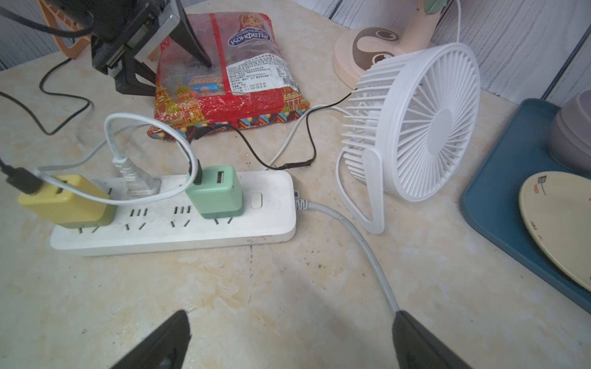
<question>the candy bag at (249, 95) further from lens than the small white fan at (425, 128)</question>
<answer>Yes.</answer>
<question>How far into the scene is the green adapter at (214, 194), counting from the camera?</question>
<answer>~168 mm.</answer>
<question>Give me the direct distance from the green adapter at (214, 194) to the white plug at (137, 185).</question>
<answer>~91 mm.</answer>
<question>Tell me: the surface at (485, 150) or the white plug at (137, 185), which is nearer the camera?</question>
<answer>The white plug at (137, 185).</answer>
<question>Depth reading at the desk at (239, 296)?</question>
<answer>~192 mm.</answer>
